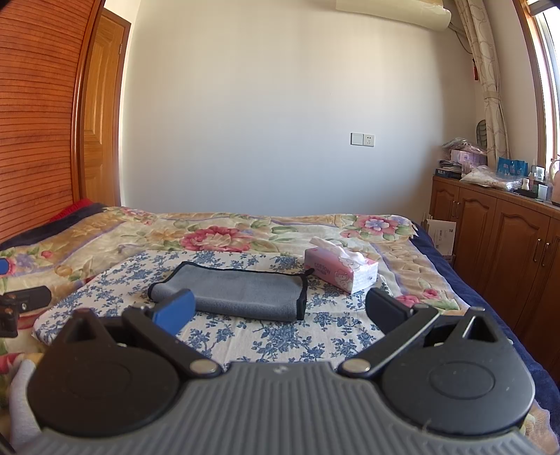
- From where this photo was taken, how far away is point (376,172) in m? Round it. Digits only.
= 1.7
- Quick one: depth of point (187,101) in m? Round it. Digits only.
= 1.7
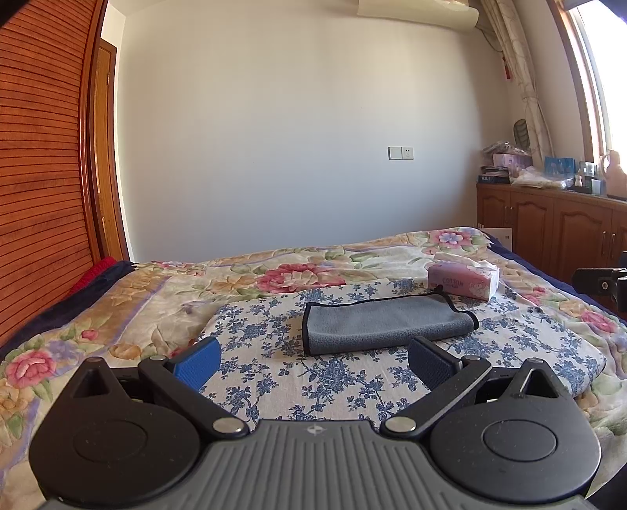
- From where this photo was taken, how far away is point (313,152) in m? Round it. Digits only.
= 1.7
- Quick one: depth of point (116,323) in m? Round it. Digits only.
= 0.6
